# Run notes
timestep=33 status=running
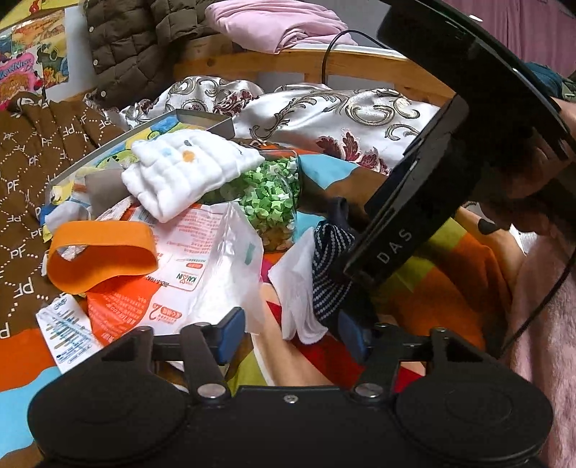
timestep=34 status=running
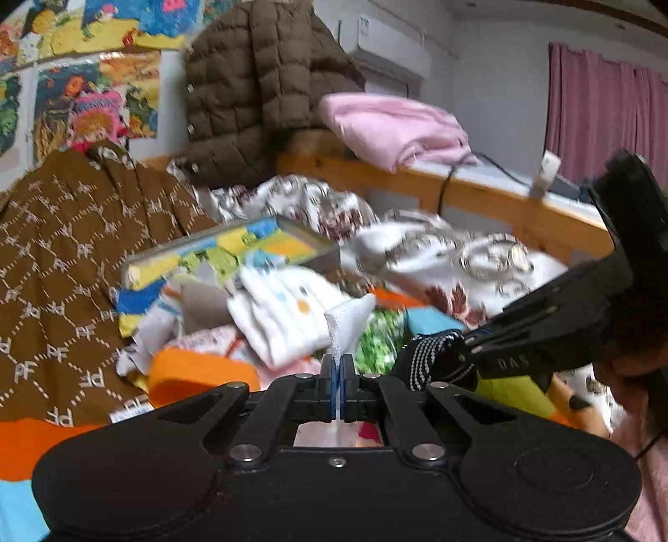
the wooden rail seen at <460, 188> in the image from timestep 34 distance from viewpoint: 533 millimeters
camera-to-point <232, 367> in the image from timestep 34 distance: 249 millimeters
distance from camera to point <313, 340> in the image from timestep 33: 181 millimeters
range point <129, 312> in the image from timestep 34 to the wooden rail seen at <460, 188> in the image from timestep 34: 600 millimeters
